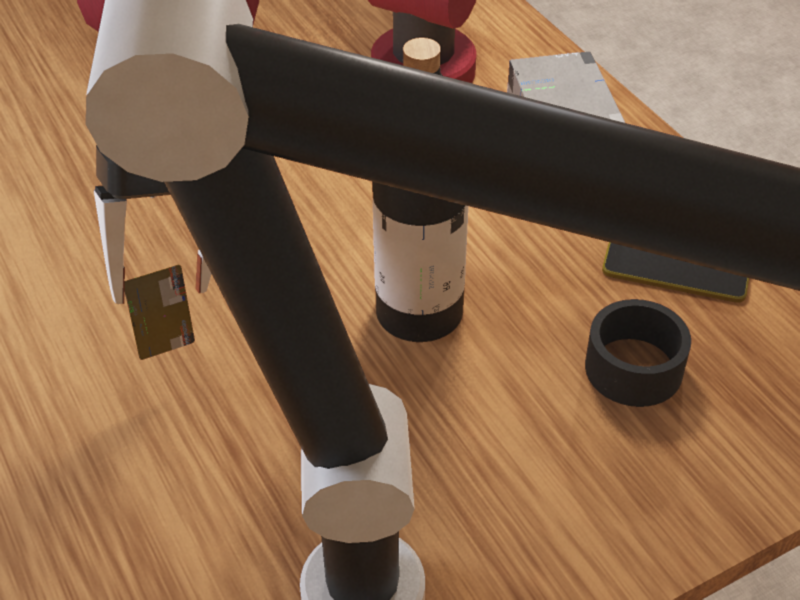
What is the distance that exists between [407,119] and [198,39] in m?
0.103

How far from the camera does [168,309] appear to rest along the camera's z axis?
108.0 cm

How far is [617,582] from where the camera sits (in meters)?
0.983

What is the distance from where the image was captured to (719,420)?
1.098 meters

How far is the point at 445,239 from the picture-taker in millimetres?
1075

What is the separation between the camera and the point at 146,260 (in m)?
1.248

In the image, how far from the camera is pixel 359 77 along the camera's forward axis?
1.848 ft

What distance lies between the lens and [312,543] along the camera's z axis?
3.315 feet

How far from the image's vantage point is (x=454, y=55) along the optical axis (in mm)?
1439

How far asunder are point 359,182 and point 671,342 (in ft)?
1.313

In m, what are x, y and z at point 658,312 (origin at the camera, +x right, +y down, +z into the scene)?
(0.245, 0.012, 1.130)

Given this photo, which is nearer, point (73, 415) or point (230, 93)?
point (230, 93)

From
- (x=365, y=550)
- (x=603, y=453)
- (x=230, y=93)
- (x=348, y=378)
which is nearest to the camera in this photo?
(x=230, y=93)

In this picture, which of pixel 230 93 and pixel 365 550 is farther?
pixel 365 550

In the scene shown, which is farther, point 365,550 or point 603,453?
point 603,453

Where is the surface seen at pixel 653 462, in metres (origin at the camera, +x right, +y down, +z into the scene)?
(0.227, 0.145, 1.066)

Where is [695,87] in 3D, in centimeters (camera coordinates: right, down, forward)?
(69.8, -50.2, 281.5)

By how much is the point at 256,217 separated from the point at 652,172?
207 mm

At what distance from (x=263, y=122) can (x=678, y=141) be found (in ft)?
0.653

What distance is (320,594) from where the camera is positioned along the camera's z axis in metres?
0.938

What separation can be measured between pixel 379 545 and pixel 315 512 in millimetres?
84

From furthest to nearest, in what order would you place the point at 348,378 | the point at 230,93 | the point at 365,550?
the point at 365,550 > the point at 348,378 > the point at 230,93

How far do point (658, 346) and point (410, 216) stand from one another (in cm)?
29.1
